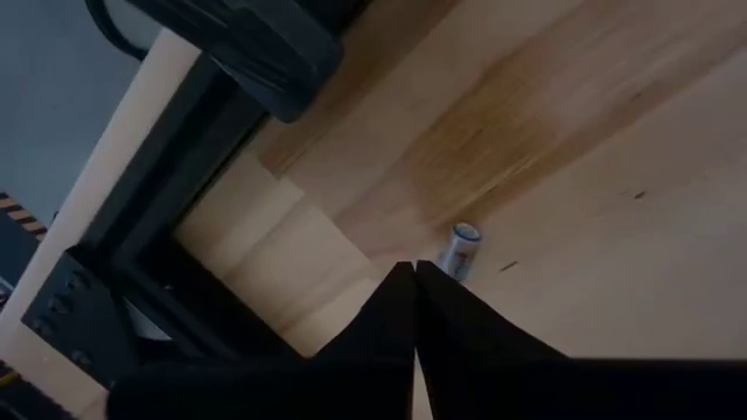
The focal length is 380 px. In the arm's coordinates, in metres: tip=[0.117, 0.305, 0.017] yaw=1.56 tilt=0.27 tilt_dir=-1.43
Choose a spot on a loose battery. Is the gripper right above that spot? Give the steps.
Loose battery: pixel (460, 247)
Where the gripper would land: (420, 253)
Error right in the image: about 0.013 m
Error up in the image: about 0.005 m
Image right, in the arm's axes = (cos(yaw), sin(yaw)) = (cos(1.56), sin(1.56)) = (0.011, 1.000)
Image up, in the arm's axes = (-sin(yaw), cos(yaw)) = (-1.000, 0.011)
Move = error right * image right + error up * image up = 0.013 * (0.011, 1.000) + 0.005 * (-1.000, 0.011) = (-0.005, 0.013) m
New position = tip + move = (0.117, 0.305) + (-0.005, 0.013) = (0.112, 0.318) m
Length of the move = sqrt((-0.005)^2 + 0.013^2) = 0.014 m
Lined up (within 0.02 m)? 0.014 < 0.02, so yes
